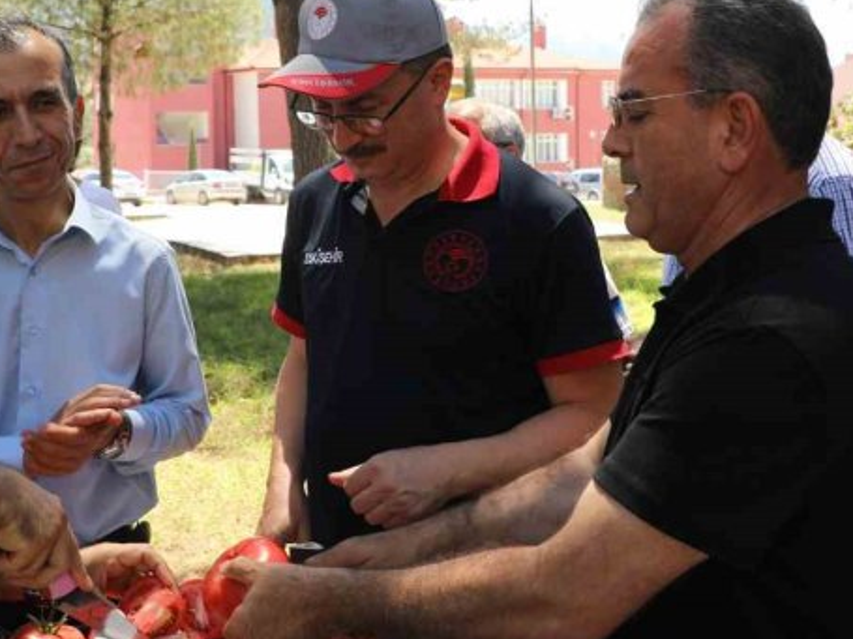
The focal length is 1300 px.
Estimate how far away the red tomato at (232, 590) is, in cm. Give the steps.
Endpoints: (284, 544), (208, 622)
True span ≈ 18.1 cm
Span in pixels = √((284 − 208)² + (622 − 544)²) = 109 px
Distance = focal length × true span / span in pixels = 1300 × 18.1 / 109 = 215.9 cm
